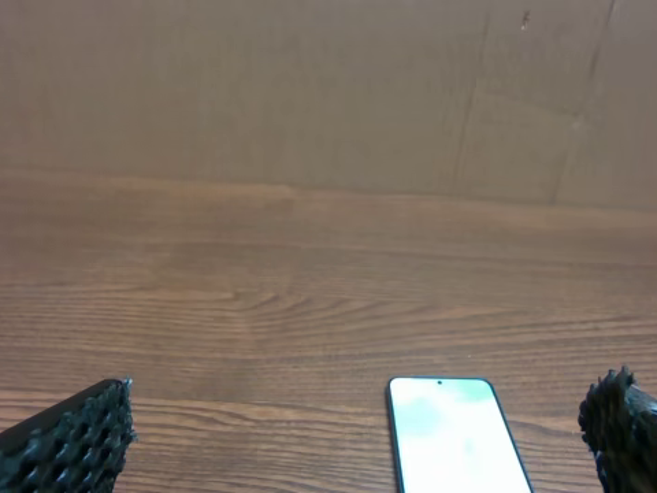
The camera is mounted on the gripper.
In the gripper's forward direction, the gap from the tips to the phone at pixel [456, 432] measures 13.4 centimeters.
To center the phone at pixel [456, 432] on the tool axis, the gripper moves 7.2 centimeters to the right and 16.1 centimeters down.
